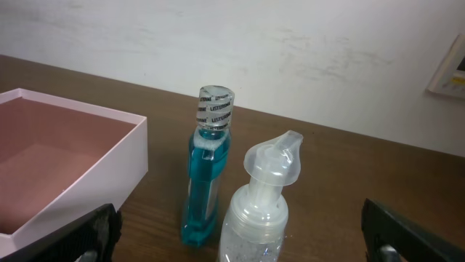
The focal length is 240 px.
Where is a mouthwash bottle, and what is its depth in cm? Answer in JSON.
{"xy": [211, 137], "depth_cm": 21.0}
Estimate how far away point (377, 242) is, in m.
0.083
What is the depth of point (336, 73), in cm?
54.3
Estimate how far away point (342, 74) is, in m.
0.542
